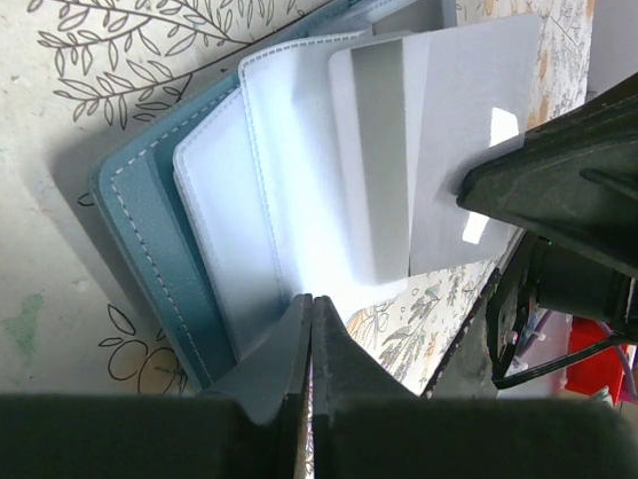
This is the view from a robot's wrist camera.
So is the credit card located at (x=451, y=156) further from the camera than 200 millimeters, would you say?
No

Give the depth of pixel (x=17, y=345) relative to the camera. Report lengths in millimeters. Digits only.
88

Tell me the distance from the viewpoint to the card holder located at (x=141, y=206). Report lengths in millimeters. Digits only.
93

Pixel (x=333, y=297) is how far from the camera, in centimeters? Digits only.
15.9

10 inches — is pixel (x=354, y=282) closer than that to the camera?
Yes

